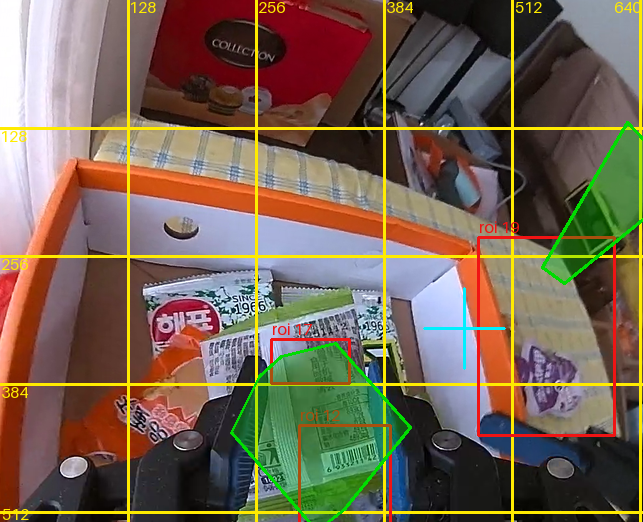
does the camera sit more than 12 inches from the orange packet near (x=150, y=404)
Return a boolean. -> false
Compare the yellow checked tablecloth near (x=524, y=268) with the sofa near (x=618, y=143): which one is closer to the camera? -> yellow checked tablecloth
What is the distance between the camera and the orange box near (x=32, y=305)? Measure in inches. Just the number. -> 4.6
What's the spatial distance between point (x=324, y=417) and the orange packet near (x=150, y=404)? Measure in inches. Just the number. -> 3.5
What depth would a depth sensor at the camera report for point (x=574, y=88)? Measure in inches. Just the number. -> 32.7
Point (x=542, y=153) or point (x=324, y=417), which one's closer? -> point (x=324, y=417)
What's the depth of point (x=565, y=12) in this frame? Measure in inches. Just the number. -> 30.8
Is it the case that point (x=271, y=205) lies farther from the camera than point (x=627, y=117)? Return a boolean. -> false
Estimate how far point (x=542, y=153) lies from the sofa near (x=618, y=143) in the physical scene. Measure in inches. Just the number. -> 10.8
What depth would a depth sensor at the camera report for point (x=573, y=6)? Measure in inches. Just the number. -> 30.0
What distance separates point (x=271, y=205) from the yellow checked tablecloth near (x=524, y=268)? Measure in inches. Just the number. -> 14.0
